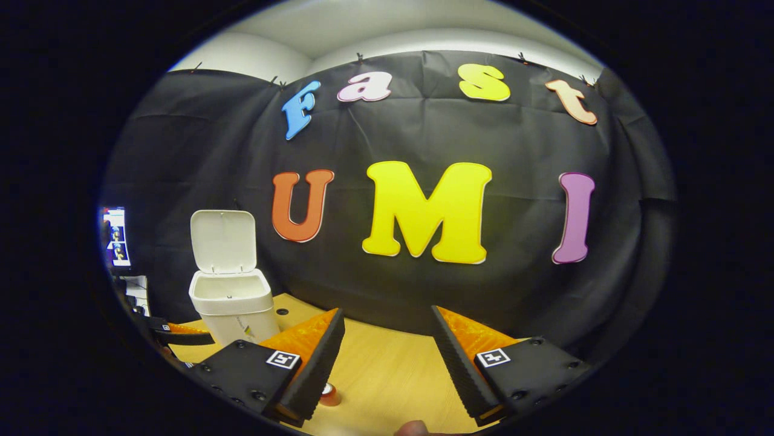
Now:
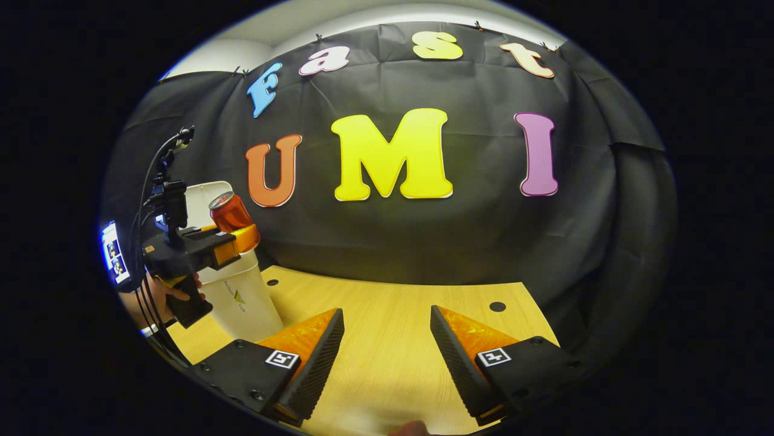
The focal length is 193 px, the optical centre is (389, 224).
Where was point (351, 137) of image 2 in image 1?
[387, 187]
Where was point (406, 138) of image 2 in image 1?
[445, 196]
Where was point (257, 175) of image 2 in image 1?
[283, 205]
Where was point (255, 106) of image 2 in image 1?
[289, 127]
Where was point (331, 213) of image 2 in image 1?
[355, 259]
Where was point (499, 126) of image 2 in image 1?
[542, 187]
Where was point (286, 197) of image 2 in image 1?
[311, 235]
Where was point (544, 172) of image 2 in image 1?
[578, 239]
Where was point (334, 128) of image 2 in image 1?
[369, 173]
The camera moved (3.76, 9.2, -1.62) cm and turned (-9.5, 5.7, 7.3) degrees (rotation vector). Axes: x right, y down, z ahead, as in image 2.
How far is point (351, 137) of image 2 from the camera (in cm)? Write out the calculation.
In image 1: (387, 187)
Lens distortion: too large to triangulate
Estimated depth ~ 53.8 cm
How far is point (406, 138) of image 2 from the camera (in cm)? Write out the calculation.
In image 1: (445, 196)
Lens distortion: too large to triangulate
Estimated depth ~ 50.3 cm
